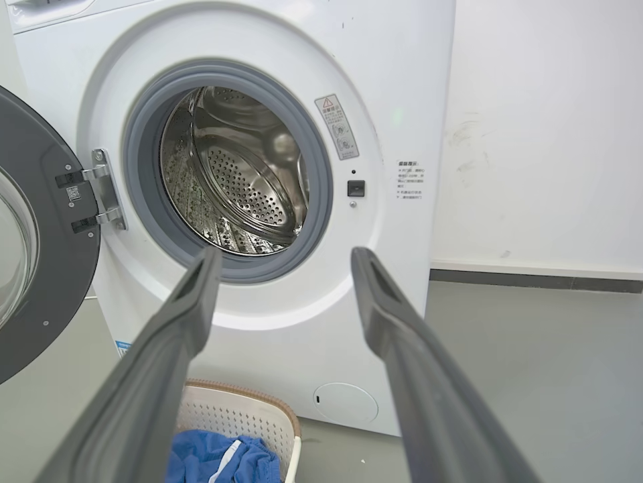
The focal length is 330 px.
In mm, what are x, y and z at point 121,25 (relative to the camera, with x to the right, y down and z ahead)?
(-258, -280, 391)

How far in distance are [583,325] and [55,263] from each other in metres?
1.178

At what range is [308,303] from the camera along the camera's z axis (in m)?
0.535

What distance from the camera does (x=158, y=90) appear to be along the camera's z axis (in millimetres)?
437

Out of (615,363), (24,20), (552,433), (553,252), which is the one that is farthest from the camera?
(553,252)

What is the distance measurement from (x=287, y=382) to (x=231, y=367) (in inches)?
4.37

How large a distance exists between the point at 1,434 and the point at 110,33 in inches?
32.92

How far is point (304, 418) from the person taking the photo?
0.671m

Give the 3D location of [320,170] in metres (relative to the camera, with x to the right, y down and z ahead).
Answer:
(-0.003, -0.095, 0.442)

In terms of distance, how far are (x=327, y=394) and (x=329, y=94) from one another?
0.487 metres

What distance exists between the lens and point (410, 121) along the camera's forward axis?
0.381 m

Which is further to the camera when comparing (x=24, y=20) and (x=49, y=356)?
(x=49, y=356)

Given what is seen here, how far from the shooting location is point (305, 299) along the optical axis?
0.534 metres

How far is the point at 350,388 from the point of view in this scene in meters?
0.578

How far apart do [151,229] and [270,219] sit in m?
0.393

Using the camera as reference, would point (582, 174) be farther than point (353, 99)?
Yes

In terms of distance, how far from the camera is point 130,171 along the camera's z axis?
502mm

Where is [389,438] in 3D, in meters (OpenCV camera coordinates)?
(0.124, 0.367, 0.636)

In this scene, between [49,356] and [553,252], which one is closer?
[49,356]

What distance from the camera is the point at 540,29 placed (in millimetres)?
796

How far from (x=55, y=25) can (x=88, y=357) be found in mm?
793

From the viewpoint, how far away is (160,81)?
429 millimetres

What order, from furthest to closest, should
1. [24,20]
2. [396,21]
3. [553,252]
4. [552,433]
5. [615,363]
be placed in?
[553,252] > [615,363] > [552,433] > [24,20] > [396,21]
